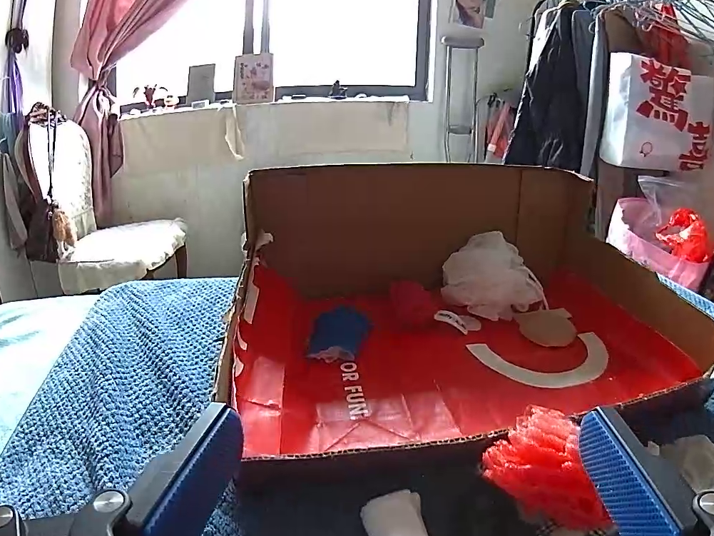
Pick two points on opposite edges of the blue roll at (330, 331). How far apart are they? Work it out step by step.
Actual size ≈ 4.8 cm
Edge pixels: (312, 327), (364, 341)
Size in pixels = √((364 − 312)² + (341 − 327)²) = 54 px
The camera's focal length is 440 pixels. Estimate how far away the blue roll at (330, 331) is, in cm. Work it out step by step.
Distance = focal length × actual size / size in pixels = 440 × 4.8 / 54 = 39.1 cm
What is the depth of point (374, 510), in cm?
20.5
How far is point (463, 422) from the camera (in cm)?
28.9
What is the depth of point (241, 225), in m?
1.917
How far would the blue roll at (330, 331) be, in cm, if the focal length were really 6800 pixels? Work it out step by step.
Distance = focal length × actual size / size in pixels = 6800 × 4.8 / 54 = 604.4 cm
